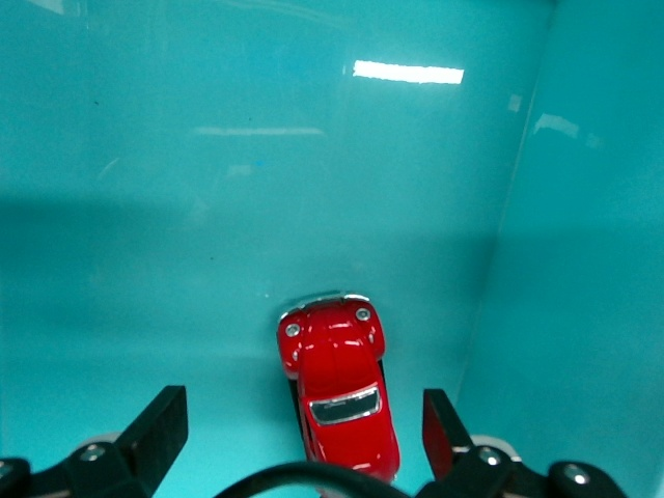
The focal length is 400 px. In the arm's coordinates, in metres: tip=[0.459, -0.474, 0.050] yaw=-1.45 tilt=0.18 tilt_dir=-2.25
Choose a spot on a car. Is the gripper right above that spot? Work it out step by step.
Car: pixel (330, 337)
Where the gripper would land: (303, 362)
Gap right in the image ≈ 0.013 m
Gap up in the image ≈ 0.010 m
Image right, in the arm's axes = (cos(yaw), sin(yaw)) = (cos(-1.45), sin(-1.45)) = (0.121, -0.993)
Image up, in the arm's axes = (-sin(yaw), cos(yaw)) = (0.993, 0.121)
Move = gap right × image right + gap up × image up = 0.013 × (0.121, -0.993) + 0.010 × (0.993, 0.121) = (0.012, -0.012) m
Target = tip + move = (0.459, -0.474) + (0.012, -0.012) = (0.471, -0.486) m
Length of the move = √(0.012² + (-0.012)²) = 0.017 m
Lined up (within 0.02 m)? 0.017 < 0.02, so yes
